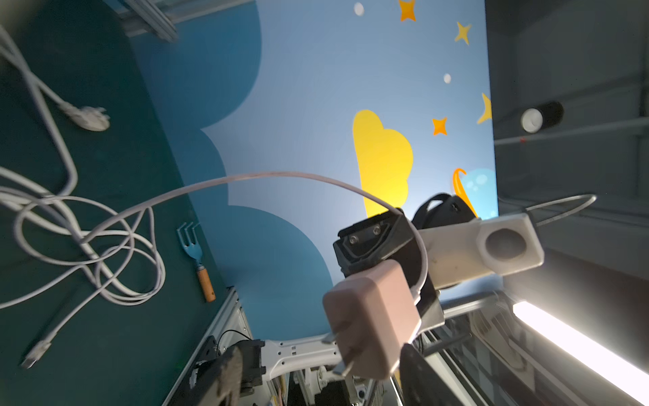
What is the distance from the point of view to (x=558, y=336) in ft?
1.89

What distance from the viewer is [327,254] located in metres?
0.74

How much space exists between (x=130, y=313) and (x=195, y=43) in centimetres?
60.9

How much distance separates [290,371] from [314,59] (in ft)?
2.33

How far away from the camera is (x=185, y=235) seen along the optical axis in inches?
21.64

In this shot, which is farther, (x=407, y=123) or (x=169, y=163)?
(x=407, y=123)

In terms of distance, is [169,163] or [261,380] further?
[169,163]

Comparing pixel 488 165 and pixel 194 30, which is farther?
pixel 488 165

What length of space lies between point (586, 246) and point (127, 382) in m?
2.52

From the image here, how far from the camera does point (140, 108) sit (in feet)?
1.63

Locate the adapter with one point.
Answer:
[372, 316]

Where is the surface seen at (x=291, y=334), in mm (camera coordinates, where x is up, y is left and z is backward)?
(-373, 100, -804)

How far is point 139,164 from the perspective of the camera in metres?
0.46

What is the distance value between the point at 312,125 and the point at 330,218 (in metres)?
0.26

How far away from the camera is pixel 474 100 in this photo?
64.2 cm

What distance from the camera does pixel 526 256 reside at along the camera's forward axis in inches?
6.51

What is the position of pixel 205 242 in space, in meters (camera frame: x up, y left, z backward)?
(-0.056, 0.323, -0.641)

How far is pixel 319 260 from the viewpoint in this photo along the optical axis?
0.74m
